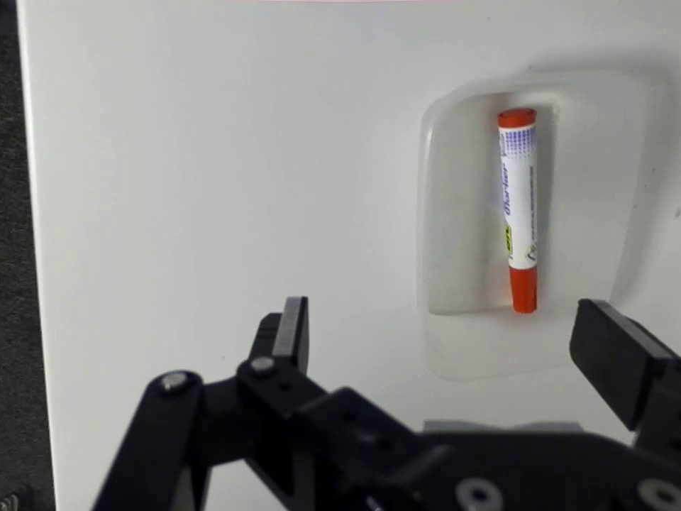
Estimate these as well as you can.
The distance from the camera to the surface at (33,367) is 118.9 cm.
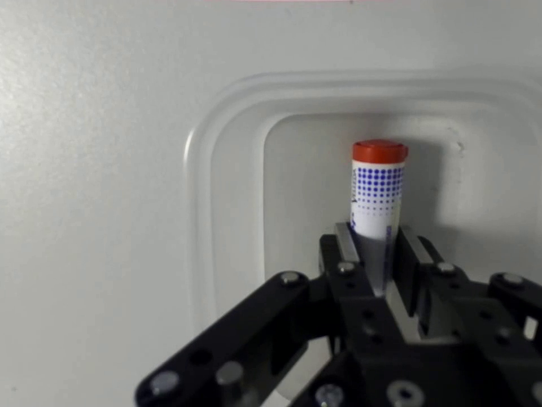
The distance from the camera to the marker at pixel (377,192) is 15.2 cm.
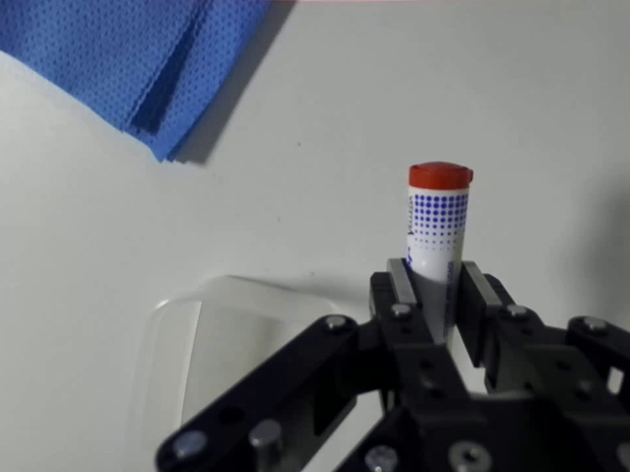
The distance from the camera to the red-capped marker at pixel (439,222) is 15.1 cm.
